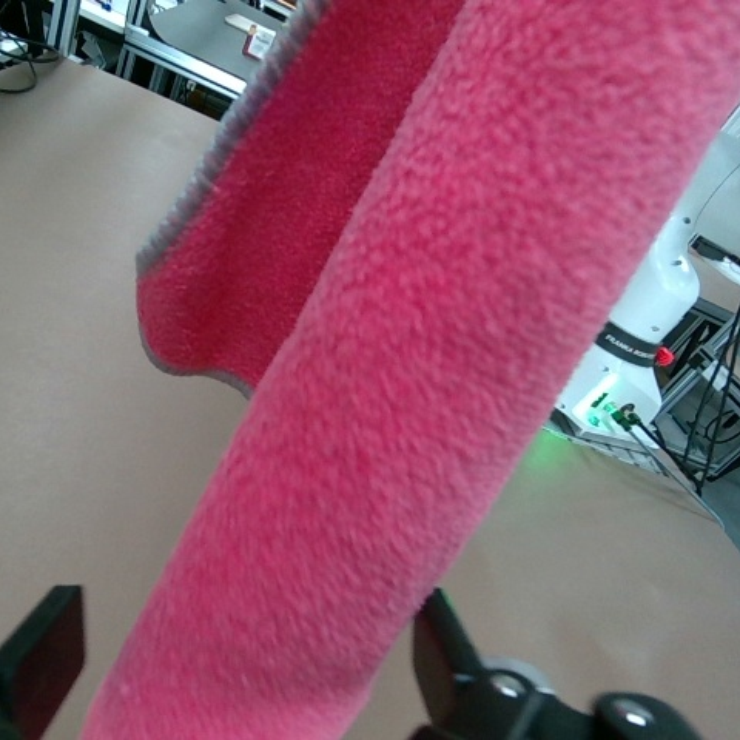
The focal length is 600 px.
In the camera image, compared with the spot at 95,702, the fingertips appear higher.
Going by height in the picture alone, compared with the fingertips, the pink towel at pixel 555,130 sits higher.
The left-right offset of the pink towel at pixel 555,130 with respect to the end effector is 5.5 cm to the right.
